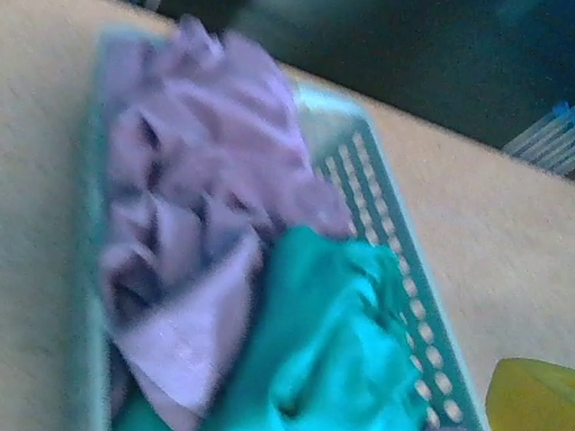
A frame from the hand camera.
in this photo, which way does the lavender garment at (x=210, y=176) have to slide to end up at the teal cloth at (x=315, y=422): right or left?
right

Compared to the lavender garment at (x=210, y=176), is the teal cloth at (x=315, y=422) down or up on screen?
down

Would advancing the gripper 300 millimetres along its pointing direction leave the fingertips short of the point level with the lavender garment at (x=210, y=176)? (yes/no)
No.

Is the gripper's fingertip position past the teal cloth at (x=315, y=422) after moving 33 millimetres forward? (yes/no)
No.

